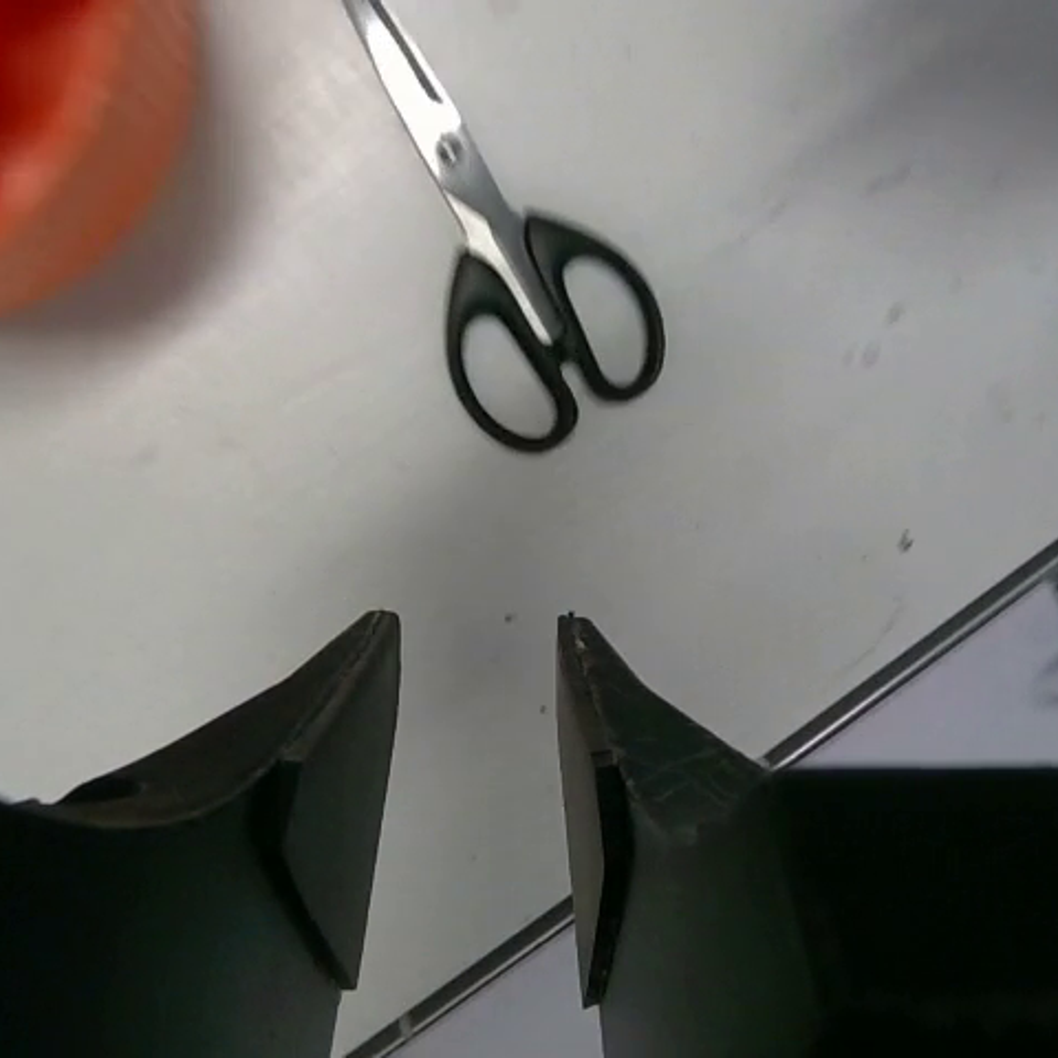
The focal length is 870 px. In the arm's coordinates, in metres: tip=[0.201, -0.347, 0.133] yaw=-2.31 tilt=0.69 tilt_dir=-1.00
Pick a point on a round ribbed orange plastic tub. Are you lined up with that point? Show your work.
Round ribbed orange plastic tub: pixel (1, 133)
Spot straight below the gripper: (411, 505)
Offset right in the picture ≈ -0.100 m
Offset up in the picture ≈ 0.099 m
Picture right, in the arm's axes = (cos(yaw), sin(yaw)) = (cos(-2.31), sin(-2.31)) = (-0.674, -0.739)
Picture up, in the arm's axes = (-sin(yaw), cos(yaw)) = (0.739, -0.674)
Move = offset right × picture right + offset up × picture up = -0.100 × (-0.674, -0.739) + 0.099 × (0.739, -0.674) = (0.141, 0.007) m
Goal = tip + move = (0.201, -0.347) + (0.141, 0.007) = (0.342, -0.340) m
Length of the move = √(0.141² + 0.007²) = 0.141 m
Lined up (within 0.02 m)? 0.141 ≥ 0.02, so no
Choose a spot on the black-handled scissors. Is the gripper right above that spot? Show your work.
Black-handled scissors: pixel (510, 274)
Spot straight below the gripper: (411, 505)
Offset right in the picture ≈ 0.030 m
Offset up in the picture ≈ 0.068 m
Picture right, in the arm's axes = (cos(yaw), sin(yaw)) = (cos(-2.31), sin(-2.31)) = (-0.674, -0.739)
Picture up, in the arm's axes = (-sin(yaw), cos(yaw)) = (0.739, -0.674)
Move = offset right × picture right + offset up × picture up = 0.030 × (-0.674, -0.739) + 0.068 × (0.739, -0.674) = (0.030, -0.068) m
Goal = tip + move = (0.201, -0.347) + (0.030, -0.068) = (0.231, -0.415) m
Length of the move = √(0.030² + (-0.068)²) = 0.074 m
Lined up (within 0.02 m)? 0.074 ≥ 0.02, so no
